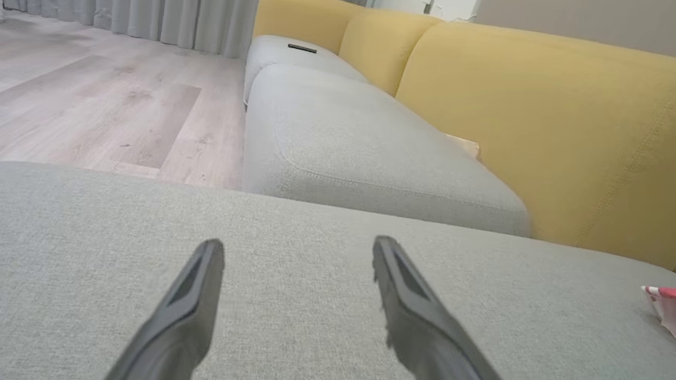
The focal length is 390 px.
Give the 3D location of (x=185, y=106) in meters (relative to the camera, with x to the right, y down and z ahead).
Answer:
(-0.769, -0.423, 1.903)

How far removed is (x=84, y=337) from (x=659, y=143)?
2.887ft

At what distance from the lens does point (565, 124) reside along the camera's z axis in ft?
2.82

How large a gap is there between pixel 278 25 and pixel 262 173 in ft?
7.71

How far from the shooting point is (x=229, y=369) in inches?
8.62

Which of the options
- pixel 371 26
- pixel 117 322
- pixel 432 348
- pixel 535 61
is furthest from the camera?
pixel 371 26

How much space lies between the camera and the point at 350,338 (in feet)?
0.88

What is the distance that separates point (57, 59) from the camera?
203.8 centimetres

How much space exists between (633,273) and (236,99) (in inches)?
82.62

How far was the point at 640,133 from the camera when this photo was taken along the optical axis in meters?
0.72

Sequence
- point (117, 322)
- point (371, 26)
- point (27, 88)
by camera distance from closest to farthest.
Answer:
point (117, 322) < point (27, 88) < point (371, 26)

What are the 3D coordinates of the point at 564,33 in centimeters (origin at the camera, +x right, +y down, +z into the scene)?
(73.4, -51.0, 135.1)

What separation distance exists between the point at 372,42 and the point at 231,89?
93.7 cm

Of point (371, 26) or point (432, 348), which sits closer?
point (432, 348)

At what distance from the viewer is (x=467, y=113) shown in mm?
1205

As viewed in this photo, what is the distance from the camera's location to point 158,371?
0.06 meters

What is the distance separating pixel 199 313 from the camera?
7.7 centimetres

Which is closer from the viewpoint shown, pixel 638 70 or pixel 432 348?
pixel 432 348

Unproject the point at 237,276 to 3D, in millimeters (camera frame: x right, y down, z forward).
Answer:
(-80, 68, 295)

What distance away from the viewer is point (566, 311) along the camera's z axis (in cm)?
38.4

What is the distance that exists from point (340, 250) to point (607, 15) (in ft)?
4.18

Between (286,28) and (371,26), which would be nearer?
(371,26)

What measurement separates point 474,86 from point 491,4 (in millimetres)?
807
